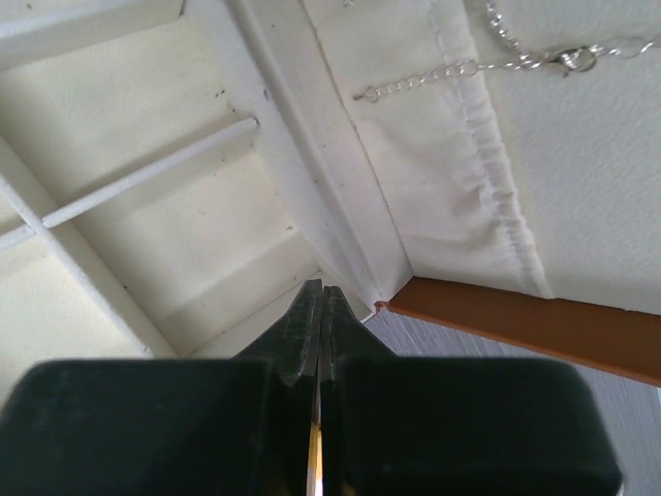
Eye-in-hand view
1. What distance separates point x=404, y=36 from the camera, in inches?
3.8 inches
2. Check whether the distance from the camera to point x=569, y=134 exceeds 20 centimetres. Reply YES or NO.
NO
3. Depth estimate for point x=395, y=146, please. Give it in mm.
120 millimetres
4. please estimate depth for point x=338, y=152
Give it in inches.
4.9 inches
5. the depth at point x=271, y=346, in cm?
8.9 centimetres
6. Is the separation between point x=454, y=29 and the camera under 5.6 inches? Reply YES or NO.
YES
